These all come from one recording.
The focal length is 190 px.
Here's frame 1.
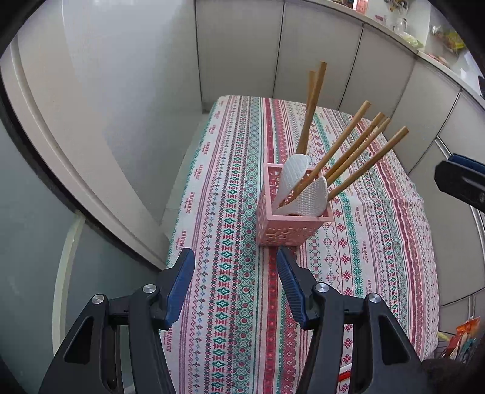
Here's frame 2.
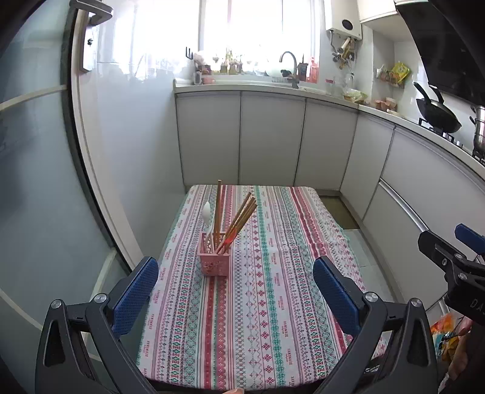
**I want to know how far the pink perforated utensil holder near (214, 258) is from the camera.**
41.5 centimeters.

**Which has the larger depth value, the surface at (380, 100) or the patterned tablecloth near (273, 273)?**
The surface at (380, 100).

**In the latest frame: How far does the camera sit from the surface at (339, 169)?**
123.0 centimeters.

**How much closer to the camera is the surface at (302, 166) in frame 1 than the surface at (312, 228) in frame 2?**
45.2 centimeters.

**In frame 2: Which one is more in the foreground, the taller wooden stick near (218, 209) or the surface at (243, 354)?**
The surface at (243, 354).

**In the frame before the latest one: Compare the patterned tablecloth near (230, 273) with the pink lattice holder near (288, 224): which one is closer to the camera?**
The pink lattice holder.

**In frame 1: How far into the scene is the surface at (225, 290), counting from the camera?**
23.6 centimeters.

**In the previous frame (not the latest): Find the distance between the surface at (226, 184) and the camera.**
33.0 centimeters.

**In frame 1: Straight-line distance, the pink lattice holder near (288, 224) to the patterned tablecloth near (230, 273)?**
11.1 centimeters.

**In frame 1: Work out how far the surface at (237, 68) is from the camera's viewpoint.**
76.0 centimeters.

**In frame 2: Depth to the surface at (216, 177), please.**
128.9 centimeters.

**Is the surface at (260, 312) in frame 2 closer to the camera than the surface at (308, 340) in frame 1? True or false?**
False.

